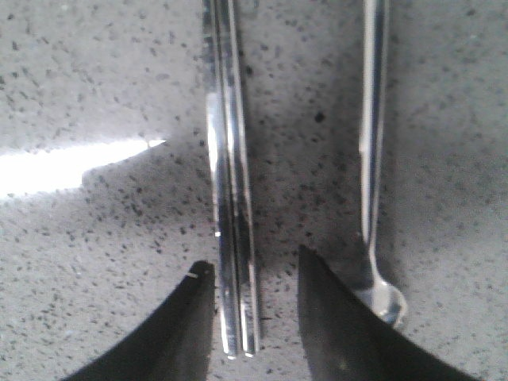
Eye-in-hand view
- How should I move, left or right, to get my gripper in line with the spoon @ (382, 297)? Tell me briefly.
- Right, I think.
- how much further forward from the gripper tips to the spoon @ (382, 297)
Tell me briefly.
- Something like 1.1 inches.
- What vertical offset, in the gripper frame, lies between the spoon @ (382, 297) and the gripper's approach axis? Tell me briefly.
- The spoon @ (382, 297) is 1.0 inches down.
